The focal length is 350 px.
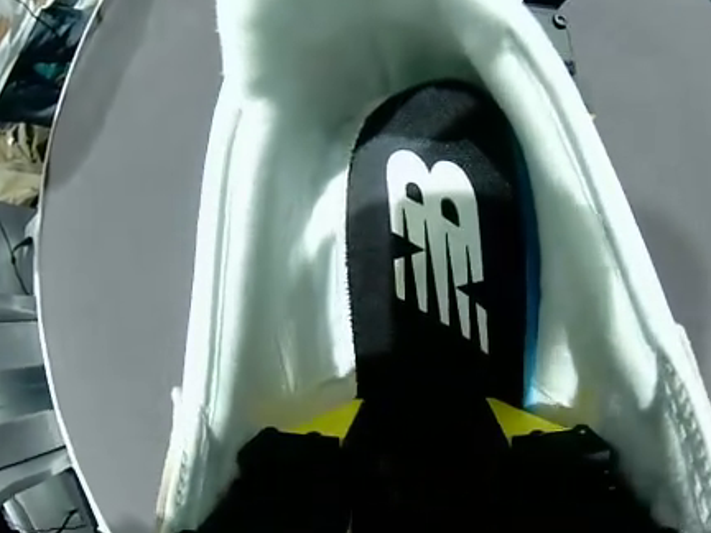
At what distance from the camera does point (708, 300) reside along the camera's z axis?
0.10 m

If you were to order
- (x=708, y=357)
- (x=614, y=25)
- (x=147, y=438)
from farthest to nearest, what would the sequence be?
(x=147, y=438) → (x=614, y=25) → (x=708, y=357)

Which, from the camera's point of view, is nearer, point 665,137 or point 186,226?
point 665,137

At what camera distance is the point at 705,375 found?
97 mm

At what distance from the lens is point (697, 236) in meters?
0.10

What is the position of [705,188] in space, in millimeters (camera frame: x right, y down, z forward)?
(167, -42, 103)

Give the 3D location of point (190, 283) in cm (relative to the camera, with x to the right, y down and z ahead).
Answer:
(-8.7, 0.8, 16.9)

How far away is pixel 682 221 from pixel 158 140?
0.29m

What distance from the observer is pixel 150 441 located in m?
0.17

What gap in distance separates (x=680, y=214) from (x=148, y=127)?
30.9 cm

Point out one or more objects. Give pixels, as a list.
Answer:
- white-lined shoe (272, 227)
- black insole (435, 244)

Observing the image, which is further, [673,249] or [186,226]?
[186,226]

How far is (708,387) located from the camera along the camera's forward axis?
0.10 m

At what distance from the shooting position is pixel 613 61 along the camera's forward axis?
0.393 ft

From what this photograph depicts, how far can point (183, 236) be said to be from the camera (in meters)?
0.17

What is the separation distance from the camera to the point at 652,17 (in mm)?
112

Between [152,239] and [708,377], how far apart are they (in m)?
0.31

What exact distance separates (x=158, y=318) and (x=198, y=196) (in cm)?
7.0
